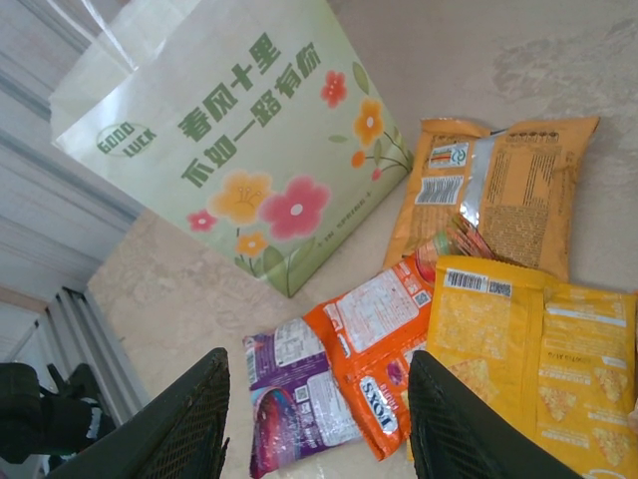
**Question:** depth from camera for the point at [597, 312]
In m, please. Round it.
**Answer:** 0.26

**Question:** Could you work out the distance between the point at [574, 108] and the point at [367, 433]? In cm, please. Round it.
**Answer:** 35

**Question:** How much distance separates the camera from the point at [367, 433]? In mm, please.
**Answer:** 302

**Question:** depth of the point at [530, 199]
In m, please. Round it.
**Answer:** 0.31

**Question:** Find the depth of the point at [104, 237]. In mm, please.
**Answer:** 741

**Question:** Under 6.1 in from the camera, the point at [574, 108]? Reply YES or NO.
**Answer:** NO

